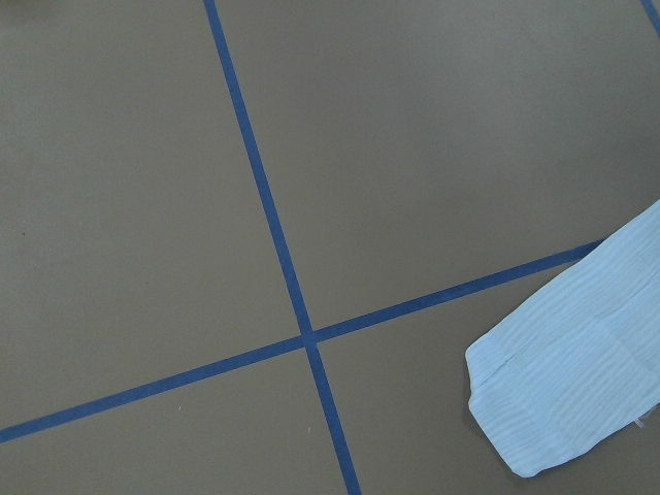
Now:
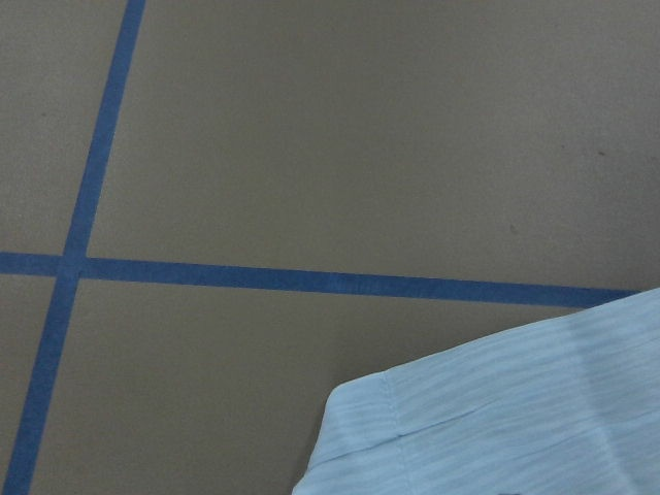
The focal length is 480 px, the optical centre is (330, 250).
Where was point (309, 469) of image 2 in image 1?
[472, 392]
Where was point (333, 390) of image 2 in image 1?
[466, 351]
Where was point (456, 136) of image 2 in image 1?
[476, 184]
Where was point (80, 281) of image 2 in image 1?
[318, 346]
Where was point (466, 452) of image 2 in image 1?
[540, 356]
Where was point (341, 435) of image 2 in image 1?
[481, 372]
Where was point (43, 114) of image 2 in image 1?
[245, 260]
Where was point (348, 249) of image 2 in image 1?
[443, 274]
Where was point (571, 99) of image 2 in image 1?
[534, 133]
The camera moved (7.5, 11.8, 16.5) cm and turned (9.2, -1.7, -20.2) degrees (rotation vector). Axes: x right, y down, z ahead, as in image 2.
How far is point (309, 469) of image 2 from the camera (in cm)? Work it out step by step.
In image 1: (472, 392)
Lens distortion: small
Without the rotation = (472, 392) rotated by (-9.2, 1.7, 20.2) degrees = (421, 528)
Shift in x = 421 - 309 = 112 px
Pixels from centre = 421 - 330 = 91 px
Depth = (focal length · move right - pixels from centre · move ahead) / shift = (480 · 7.5 - 91 · 16.5) / 112 = (3600 - 1501.5) / 112 = 2098.5 / 112 = 18.7 cm
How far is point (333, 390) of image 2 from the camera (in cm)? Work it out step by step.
In image 1: (466, 351)
Lens distortion: small
Without the rotation = (466, 351) rotated by (-9.2, 1.7, 20.2) degrees = (429, 482)
Shift in x = 429 - 333 = 96 px
Pixels from centre = 429 - 330 = 99 px
Depth = (focal length · move right - pixels from centre · move ahead) / shift = (480 · 7.5 - 99 · 16.5) / 96 = (3600 - 1633.5) / 96 = 1966.5 / 96 = 20.5 cm
